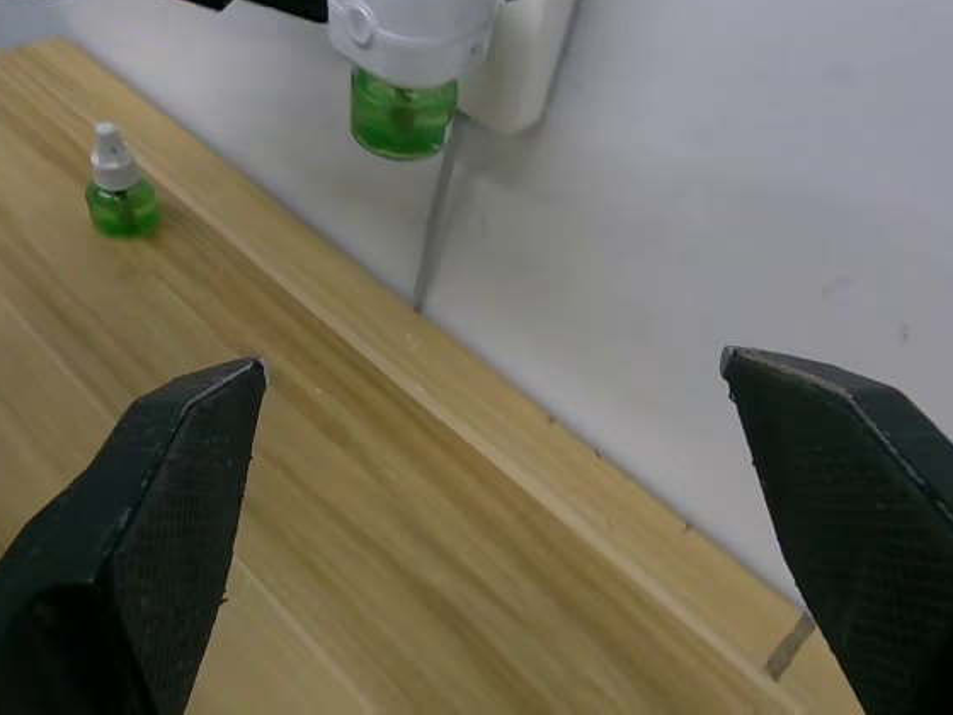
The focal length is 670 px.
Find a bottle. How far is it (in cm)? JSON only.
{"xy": [121, 196], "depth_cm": 44.6}
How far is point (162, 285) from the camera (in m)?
0.439
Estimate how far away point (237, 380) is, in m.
0.093
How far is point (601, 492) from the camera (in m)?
0.397
